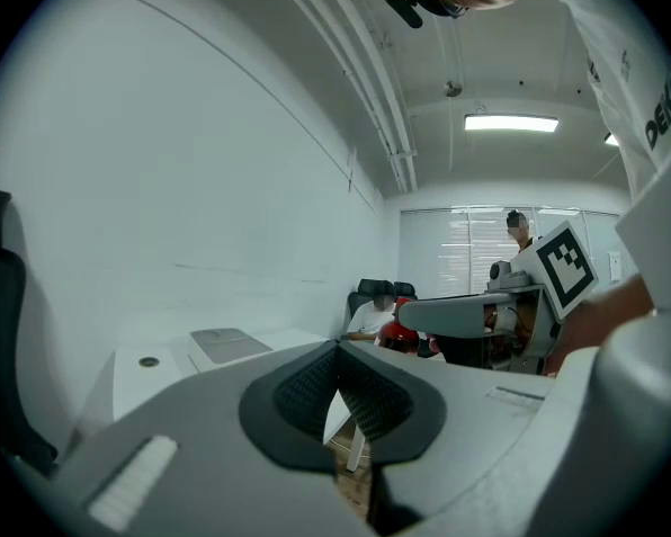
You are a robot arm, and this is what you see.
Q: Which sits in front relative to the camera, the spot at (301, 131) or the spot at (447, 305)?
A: spot at (447, 305)
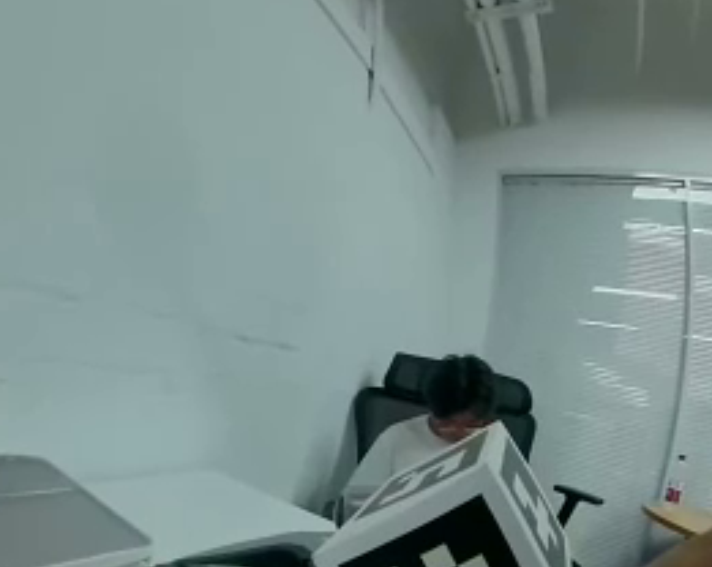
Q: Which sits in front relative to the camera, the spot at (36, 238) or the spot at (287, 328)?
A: spot at (36, 238)
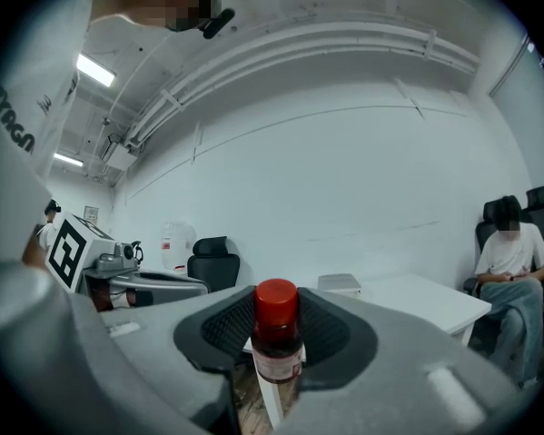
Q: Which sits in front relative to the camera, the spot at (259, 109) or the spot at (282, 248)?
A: spot at (282, 248)
